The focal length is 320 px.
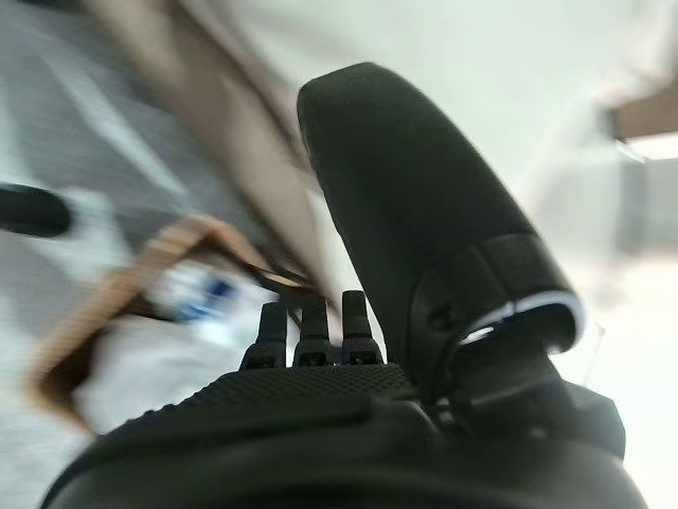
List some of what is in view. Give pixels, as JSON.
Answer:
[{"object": "white clothes", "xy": [144, 362]}]

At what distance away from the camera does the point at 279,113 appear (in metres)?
0.46
